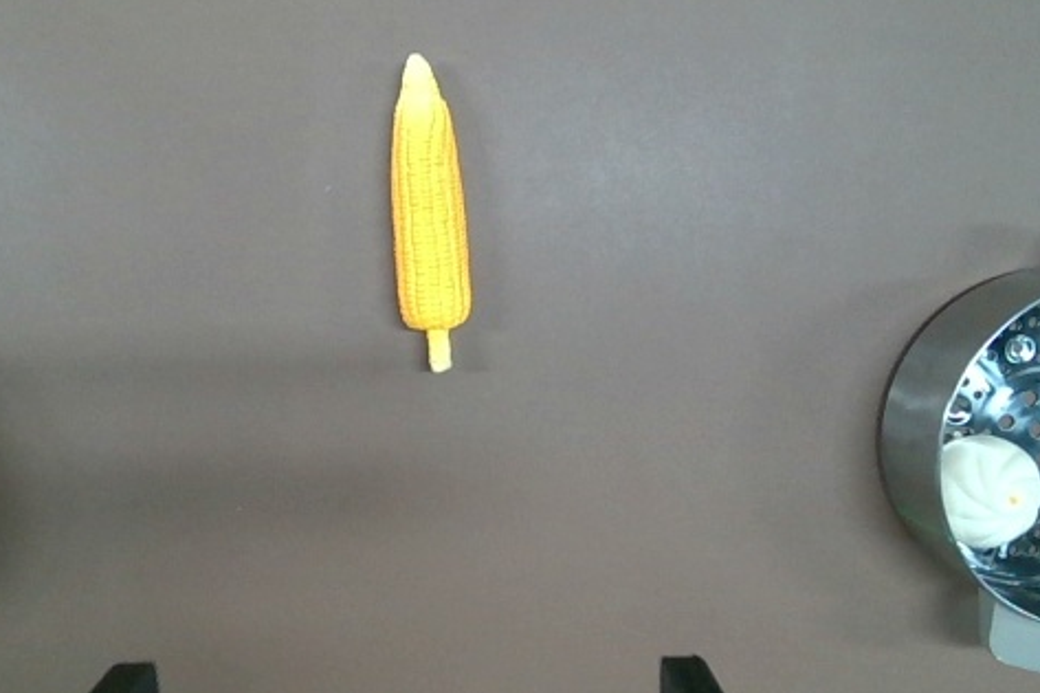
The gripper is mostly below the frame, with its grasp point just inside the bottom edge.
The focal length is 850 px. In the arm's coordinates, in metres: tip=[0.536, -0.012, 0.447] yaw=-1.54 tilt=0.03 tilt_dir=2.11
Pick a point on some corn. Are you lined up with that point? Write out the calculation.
Corn: at (427, 190)
Spot straight below the gripper: (462, 363)
Gap right in the picture ≈ -0.019 m
Gap up in the picture ≈ 0.119 m
Picture right, in the arm's axes = (cos(yaw), sin(yaw)) = (cos(-1.54), sin(-1.54)) = (0.031, -1.000)
Picture up, in the arm's axes = (-sin(yaw), cos(yaw)) = (1.000, 0.031)
Move = gap right × picture right + gap up × picture up = -0.019 × (0.031, -1.000) + 0.119 × (1.000, 0.031) = (0.118, 0.023) m
Target = tip + move = (0.536, -0.012) + (0.118, 0.023) = (0.654, 0.011) m
Length of the move = √(0.118² + 0.023²) = 0.120 m
Lined up (within 0.02 m)? 0.120 ≥ 0.02, so no
